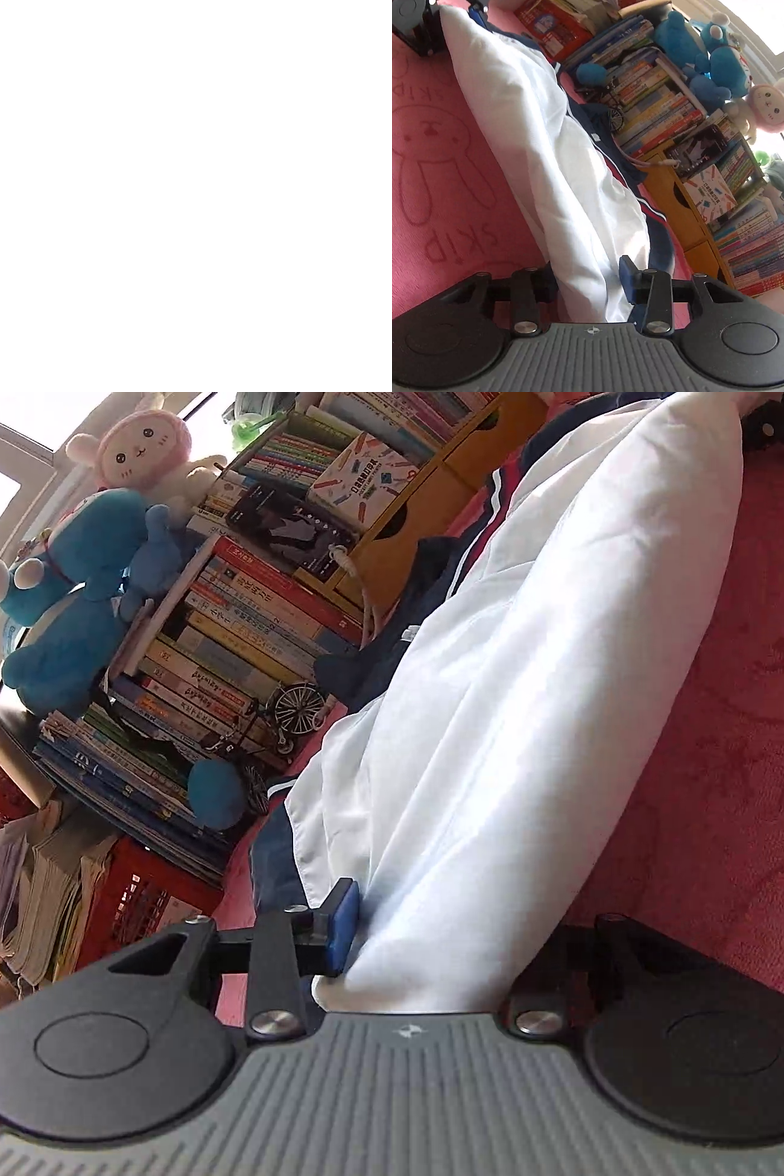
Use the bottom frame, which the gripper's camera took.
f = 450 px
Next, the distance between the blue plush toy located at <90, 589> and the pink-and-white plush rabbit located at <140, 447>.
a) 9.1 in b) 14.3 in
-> a) 9.1 in
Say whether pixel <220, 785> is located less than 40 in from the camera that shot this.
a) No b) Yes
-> b) Yes
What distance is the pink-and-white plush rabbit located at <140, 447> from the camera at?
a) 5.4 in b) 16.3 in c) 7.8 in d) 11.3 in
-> b) 16.3 in
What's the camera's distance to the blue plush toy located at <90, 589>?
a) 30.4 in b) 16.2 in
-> b) 16.2 in
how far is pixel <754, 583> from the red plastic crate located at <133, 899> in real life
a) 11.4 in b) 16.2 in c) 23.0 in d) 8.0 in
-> c) 23.0 in
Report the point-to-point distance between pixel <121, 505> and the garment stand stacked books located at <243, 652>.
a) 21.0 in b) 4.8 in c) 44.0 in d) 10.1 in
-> d) 10.1 in
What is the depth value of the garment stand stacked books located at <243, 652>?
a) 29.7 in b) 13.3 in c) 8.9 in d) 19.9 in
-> d) 19.9 in
